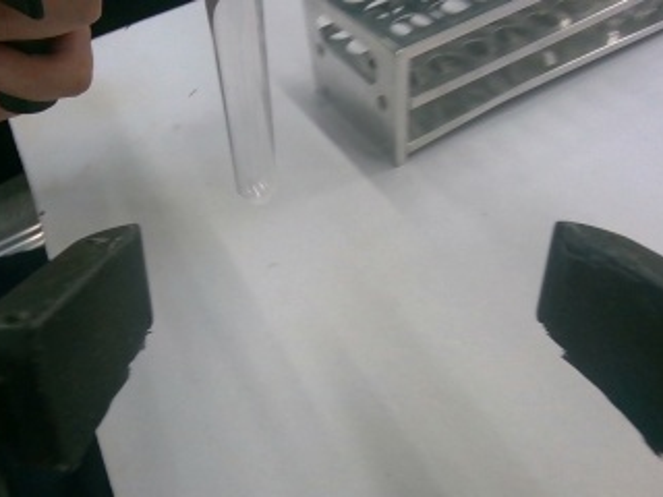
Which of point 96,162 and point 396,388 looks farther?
point 96,162

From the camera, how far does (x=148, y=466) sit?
17.7 cm

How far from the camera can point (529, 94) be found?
0.959 feet

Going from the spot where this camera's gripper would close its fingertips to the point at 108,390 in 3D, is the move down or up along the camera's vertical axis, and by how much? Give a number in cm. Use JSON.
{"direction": "down", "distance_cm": 1.9}

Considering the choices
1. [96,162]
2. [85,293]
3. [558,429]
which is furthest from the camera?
[96,162]

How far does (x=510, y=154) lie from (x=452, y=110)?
0.04 m

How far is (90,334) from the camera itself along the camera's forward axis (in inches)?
2.84

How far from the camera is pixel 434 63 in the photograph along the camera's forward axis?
0.24m

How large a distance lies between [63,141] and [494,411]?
32.7 centimetres

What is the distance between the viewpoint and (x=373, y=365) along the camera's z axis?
194mm

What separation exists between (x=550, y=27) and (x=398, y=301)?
183 millimetres

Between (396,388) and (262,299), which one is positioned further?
(262,299)

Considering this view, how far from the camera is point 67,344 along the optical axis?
0.07 m

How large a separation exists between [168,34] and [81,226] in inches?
8.78

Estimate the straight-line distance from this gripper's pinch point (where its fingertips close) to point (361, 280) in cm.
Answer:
10.9

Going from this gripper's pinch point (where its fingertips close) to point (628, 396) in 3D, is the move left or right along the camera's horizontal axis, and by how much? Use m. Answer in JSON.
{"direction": "right", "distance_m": 0.045}

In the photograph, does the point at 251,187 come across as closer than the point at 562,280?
No

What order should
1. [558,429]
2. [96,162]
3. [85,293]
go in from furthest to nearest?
[96,162], [558,429], [85,293]

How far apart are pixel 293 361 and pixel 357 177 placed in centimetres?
11.7

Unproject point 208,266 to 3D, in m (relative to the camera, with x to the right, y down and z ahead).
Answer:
(-0.066, 0.009, 0.237)

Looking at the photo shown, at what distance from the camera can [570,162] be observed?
9.97 inches

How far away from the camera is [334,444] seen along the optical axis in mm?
176

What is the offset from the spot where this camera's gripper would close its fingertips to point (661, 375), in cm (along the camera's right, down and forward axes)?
(4.6, 1.3, -4.3)

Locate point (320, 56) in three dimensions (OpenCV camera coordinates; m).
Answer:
(-0.008, -0.123, 0.288)

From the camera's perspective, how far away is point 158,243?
25.1cm

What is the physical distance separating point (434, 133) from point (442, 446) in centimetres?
16.9

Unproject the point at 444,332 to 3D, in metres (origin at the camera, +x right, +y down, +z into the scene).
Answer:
(0.049, 0.037, 0.200)
